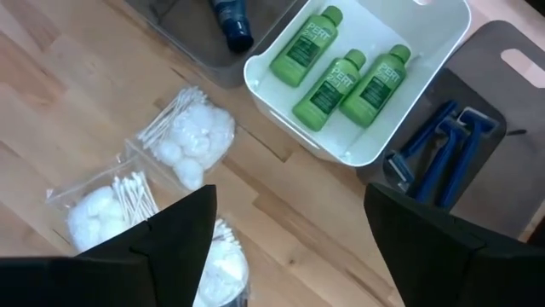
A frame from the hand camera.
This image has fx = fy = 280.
Based on this photo, what's the distance between the white tray at (x=443, y=34) and the spot at pixel (x=170, y=183)? A rough figure will do. Say it as you would aloud. -> Thirty-two centimetres.
what is distance of the spot at pixel (x=469, y=69) to the camera
A rough figure will do. Say it as you would aloud. -> Thirty-two centimetres.
In this picture, how far from the camera is the white tray at (x=443, y=34)? A rough figure will do. Say it as you would aloud. -> Twenty-eight centimetres.
Check whether the distance from the camera to the spot at pixel (x=190, y=22) is below 60 centimetres. (Y/N) -> Y.
Where along the depth axis is the spot at pixel (x=529, y=133), counting from the camera? A rough figure will do. Say it as you would aloud. -> Thirty-two centimetres.
